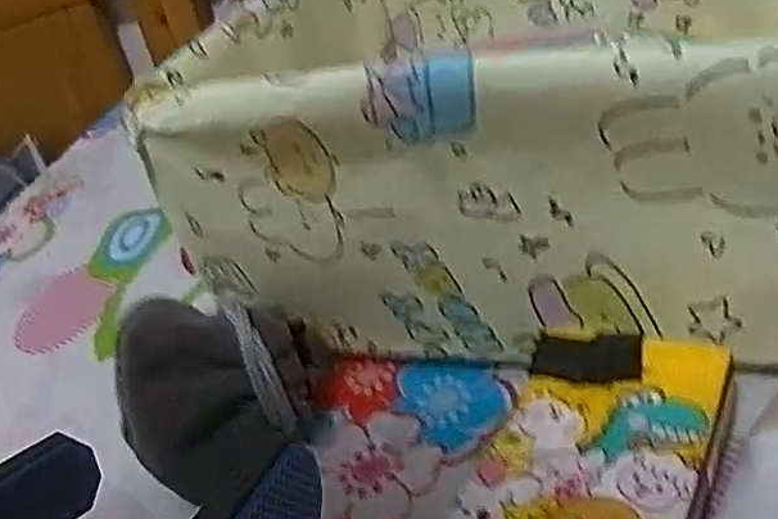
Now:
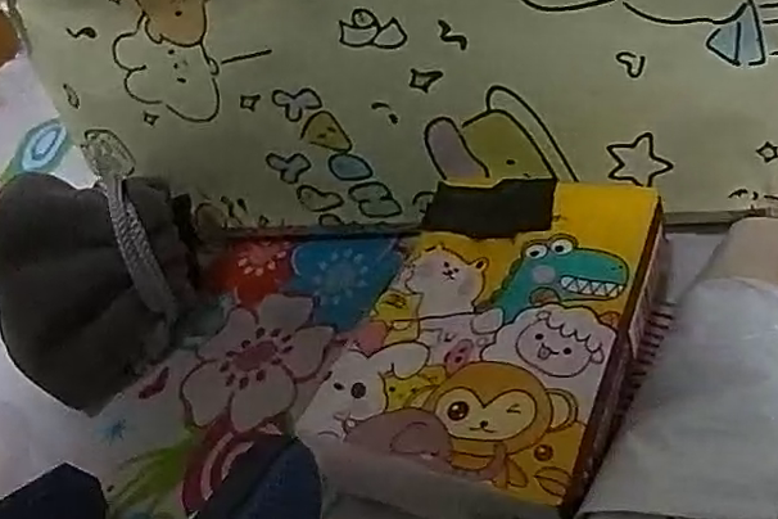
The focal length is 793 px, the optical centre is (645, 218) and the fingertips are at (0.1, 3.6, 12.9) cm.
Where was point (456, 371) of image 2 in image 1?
[568, 504]
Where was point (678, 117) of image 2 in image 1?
[750, 286]
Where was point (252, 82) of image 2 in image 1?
[373, 235]
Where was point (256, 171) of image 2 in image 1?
[370, 306]
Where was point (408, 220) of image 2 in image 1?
[508, 356]
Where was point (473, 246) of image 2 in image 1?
[574, 391]
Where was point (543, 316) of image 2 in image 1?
[638, 458]
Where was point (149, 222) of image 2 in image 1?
[274, 349]
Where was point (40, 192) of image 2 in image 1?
[172, 316]
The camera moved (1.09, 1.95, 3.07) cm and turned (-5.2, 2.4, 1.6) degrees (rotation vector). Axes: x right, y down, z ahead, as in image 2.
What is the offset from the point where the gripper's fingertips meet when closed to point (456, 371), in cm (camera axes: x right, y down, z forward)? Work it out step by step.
Same point in image 1: (568, 504)
Lens distortion: small
Corrected for the turn = (568, 504) rotated by (5.2, -2.4, -1.6) degrees = (544, 429)
Parallax in x = 544 - 456 = 88 px
Pixels from centre = 544 - 645 = -101 px
Depth = (focal length · move right - pixels from centre · move ahead) / parallax = (793 · 1.09 - (-101) · 3.07) / 88 = (864.37 - (-310.07)) / 88 = 1174.44 / 88 = 13.3 cm
Right of the camera ≈ -3.3 cm
Down from the camera ≈ 2.7 cm
Offset = (right, down, depth) - fingertips = (-3.3, 2.7, 13.3) - (0.1, 3.6, 12.9) = (-3.4, -0.9, 0.4) cm
Between the fingers? maybe
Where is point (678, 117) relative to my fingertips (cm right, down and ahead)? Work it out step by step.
Same point in image 1: (750, 286)
Lens distortion: small
Corrected for the turn = (750, 286) rotated by (5.2, -2.4, -1.6) degrees = (717, 211)
Parallax in y = 211 - 117 = 94 px
Pixels from centre = 211 - 218 = -7 px
Depth = (focal length · move down - pixels from centre · move ahead) / parallax = (793 · 1.95 - (-7) · 3.07) / 94 = (1546.35 - (-21.49)) / 94 = 1567.84 / 94 = 16.7 cm
Right of the camera = (x - centre x) · depth / focal length = (678 - 645) · 16.7 / 793 = 0.7 cm
Down from the camera = (y - centre y) · depth / focal length = (117 - 218) · 16.7 / 793 = -2.1 cm
Offset = (right, down, depth) - fingertips = (0.7, -2.1, 16.7) - (0.1, 3.6, 12.9) = (0.6, -5.7, 3.8) cm
Between the fingers? no
